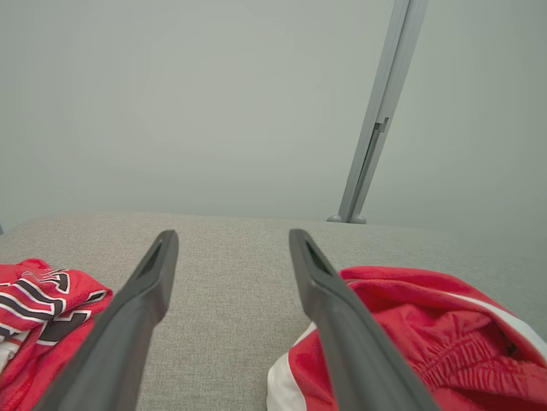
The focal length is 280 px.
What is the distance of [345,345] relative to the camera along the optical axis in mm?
65

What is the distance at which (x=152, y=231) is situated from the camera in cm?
38.2

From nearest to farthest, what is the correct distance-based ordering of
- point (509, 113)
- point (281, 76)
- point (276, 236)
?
point (276, 236), point (281, 76), point (509, 113)

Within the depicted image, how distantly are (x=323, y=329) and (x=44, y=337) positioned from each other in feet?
0.75

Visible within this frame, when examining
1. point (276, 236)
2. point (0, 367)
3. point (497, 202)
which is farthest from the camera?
point (497, 202)

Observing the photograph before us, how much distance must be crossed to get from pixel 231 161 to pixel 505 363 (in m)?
0.62

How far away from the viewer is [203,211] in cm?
75.2

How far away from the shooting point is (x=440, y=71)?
2.239ft

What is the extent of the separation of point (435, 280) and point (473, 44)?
0.69 meters

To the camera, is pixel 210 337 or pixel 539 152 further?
pixel 539 152

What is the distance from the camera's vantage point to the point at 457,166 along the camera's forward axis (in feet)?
2.60

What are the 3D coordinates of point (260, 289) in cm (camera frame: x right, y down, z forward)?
(-1.3, 8.9, 29.5)

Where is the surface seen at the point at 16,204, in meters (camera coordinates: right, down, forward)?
(-0.704, -0.005, 0.682)

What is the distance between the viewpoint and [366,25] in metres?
0.62

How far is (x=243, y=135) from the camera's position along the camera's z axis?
2.243ft

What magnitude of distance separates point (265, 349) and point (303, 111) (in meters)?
0.57

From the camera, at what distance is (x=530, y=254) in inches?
18.28

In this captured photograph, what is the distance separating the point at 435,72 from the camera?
2.238 ft

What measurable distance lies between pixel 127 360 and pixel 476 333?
0.670 ft

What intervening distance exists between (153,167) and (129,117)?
0.13 m

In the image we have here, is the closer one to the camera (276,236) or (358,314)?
(358,314)

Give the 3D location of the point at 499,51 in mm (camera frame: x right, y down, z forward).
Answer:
(512, -348, 678)

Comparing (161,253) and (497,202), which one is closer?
(161,253)
